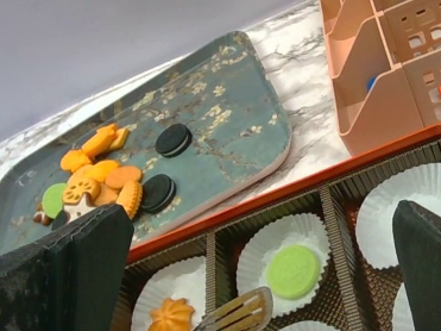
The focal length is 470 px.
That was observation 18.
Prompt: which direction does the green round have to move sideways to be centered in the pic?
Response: Left

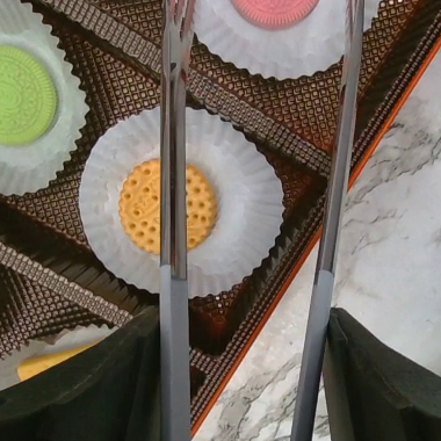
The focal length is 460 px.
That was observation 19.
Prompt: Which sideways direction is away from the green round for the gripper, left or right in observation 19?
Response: Right

